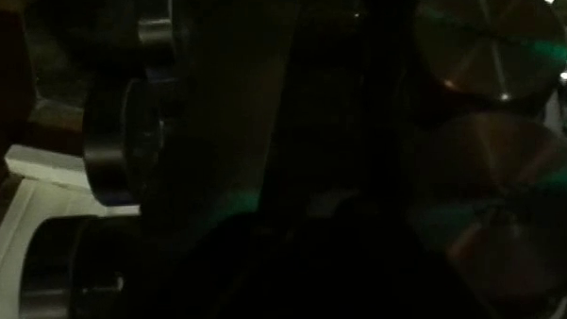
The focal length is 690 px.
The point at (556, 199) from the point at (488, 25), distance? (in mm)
43 mm.

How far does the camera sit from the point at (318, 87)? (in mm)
160 mm.

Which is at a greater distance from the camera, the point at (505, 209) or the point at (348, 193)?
The point at (348, 193).

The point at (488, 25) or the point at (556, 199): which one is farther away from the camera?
The point at (488, 25).

